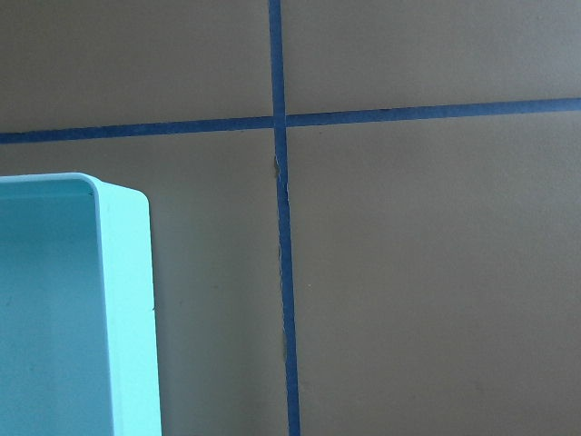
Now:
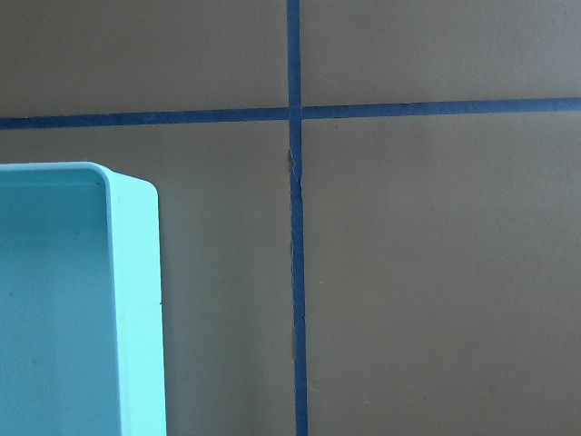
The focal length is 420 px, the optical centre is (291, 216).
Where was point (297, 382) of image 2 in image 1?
[288, 384]
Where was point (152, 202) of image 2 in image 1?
[142, 210]
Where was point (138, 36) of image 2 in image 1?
[127, 51]
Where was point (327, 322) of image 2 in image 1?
[316, 323]
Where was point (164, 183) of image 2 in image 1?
[155, 192]
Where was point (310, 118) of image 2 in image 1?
[295, 126]
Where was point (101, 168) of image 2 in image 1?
[90, 178]
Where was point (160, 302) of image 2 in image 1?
[152, 308]
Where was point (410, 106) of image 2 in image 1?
[391, 112]
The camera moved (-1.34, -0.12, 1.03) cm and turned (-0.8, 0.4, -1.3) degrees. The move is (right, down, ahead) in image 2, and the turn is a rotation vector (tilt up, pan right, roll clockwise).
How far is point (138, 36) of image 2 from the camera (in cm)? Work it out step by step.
Match in image 1: (127, 51)
Lens distortion: small
Without the rotation = (127, 51) rotated by (0.8, -0.4, 1.3) degrees = (127, 40)
Disparity in x = 127 − 138 = -11 px
Pixels from centre = 127 − 291 = -164 px
Depth = (focal length × move right − pixels from centre × move ahead) ÷ disparity = (420 × (-1.34) − (-164) × 1.03) ÷ (-11) = (-562.8 − (-168.92)) ÷ (-11) = -393.88 ÷ (-11) = 35.8 cm
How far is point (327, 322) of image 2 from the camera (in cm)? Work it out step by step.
Match in image 1: (316, 323)
Lens distortion: small
Without the rotation = (316, 323) rotated by (0.8, -0.4, 1.3) degrees = (311, 317)
Disparity in x = 311 − 327 = -16 px
Pixels from centre = 311 − 291 = 20 px
Depth = (focal length × move right − pixels from centre × move ahead) ÷ disparity = (420 × (-1.34) − 20 × 1.03) ÷ (-16) = (-562.8 − 20.6) ÷ (-16) = -583.4 ÷ (-16) = 36.5 cm
